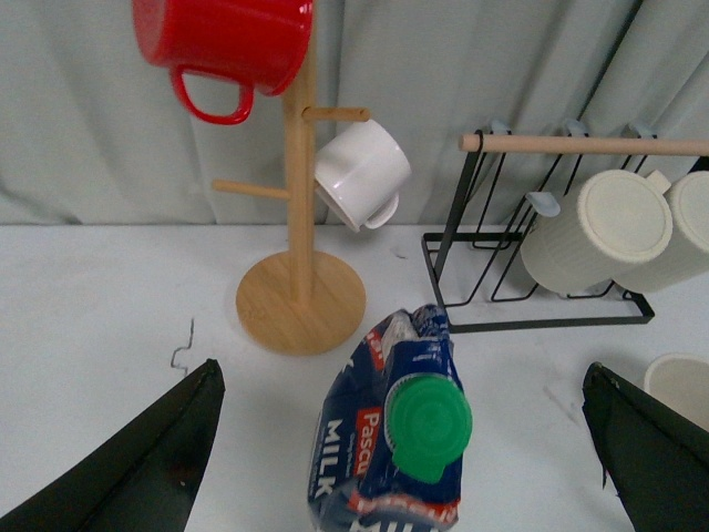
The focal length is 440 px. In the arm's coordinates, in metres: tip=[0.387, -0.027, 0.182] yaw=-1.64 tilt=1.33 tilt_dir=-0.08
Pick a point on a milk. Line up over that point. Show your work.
Milk: pixel (382, 444)
Where the gripper would land: (353, 503)
Gap right in the image ≈ 0.009 m
Gap up in the image ≈ 0.013 m
Image right, in the arm's axes = (cos(yaw), sin(yaw)) = (cos(-1.64), sin(-1.64)) = (-0.069, -0.998)
Image up, in the arm's axes = (-sin(yaw), cos(yaw)) = (0.998, -0.069)
Move = gap right × image right + gap up × image up = 0.009 × (-0.069, -0.998) + 0.013 × (0.998, -0.069) = (0.012, -0.010) m
Goal = tip + move = (0.387, -0.027) + (0.012, -0.010) = (0.399, -0.037) m
Distance to move = √(0.012² + (-0.010)²) = 0.016 m
Lined up before the move (within 0.02 m)? 0.016 < 0.02, so yes
